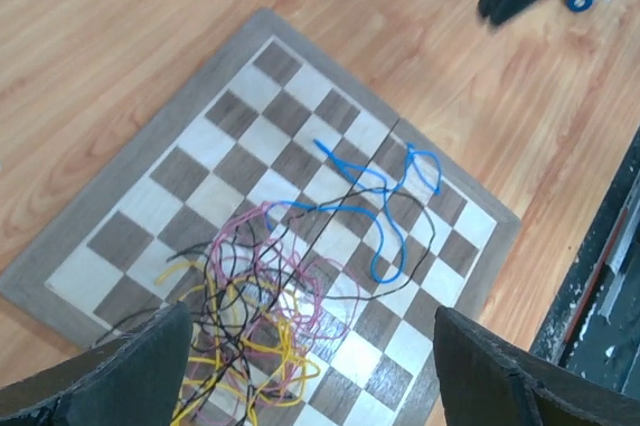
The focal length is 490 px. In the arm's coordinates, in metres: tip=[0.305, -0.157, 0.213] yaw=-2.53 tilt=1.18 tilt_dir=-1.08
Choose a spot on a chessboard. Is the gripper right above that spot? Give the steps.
Chessboard: pixel (224, 154)
Where the gripper would land: (230, 355)
Offset right in the picture ~ -0.012 m
Offset up in the picture ~ 0.141 m
Picture right, in the arm's axes = (cos(yaw), sin(yaw)) = (cos(-2.53), sin(-2.53)) = (-0.819, -0.574)
Picture up, in the arm's axes = (-sin(yaw), cos(yaw)) = (0.574, -0.819)
Move = offset right * picture right + offset up * picture up = -0.012 * (-0.819, -0.574) + 0.141 * (0.574, -0.819) = (0.091, -0.109) m
Target = tip + move = (0.305, -0.157) + (0.091, -0.109) = (0.396, -0.266) m
Distance to move = sqrt(0.091**2 + (-0.109)**2) = 0.142 m
Lined up (within 0.02 m)? 0.142 >= 0.02, so no
